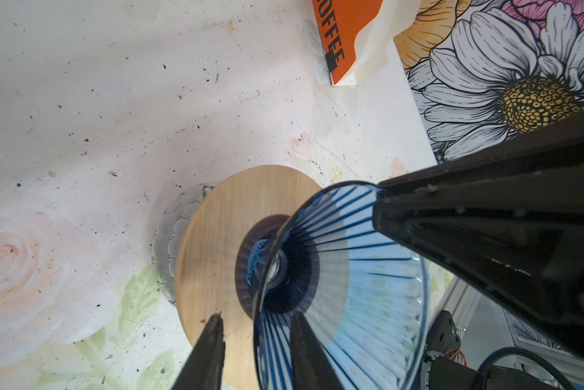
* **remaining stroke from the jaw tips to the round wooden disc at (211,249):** 4.3 cm.
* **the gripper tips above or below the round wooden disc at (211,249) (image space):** Below.
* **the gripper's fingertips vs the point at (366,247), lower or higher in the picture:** Lower.
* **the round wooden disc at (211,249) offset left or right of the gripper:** 2.3 cm left.
